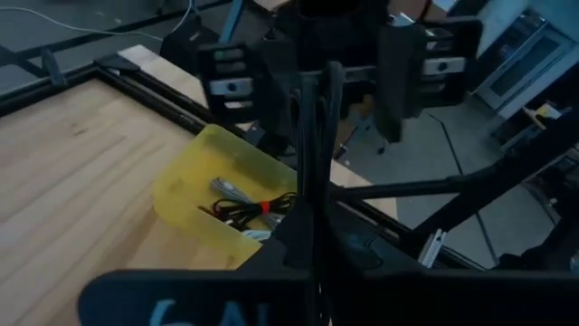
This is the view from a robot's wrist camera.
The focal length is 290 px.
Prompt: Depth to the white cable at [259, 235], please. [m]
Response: 0.467 m

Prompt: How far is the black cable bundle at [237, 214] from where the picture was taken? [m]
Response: 0.487 m

